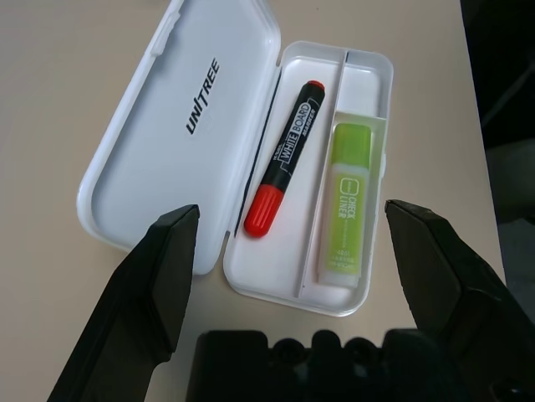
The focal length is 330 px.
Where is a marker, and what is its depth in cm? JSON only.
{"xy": [276, 180], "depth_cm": 20.8}
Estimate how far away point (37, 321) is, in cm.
18.4
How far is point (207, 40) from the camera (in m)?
0.189
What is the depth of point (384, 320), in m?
0.191
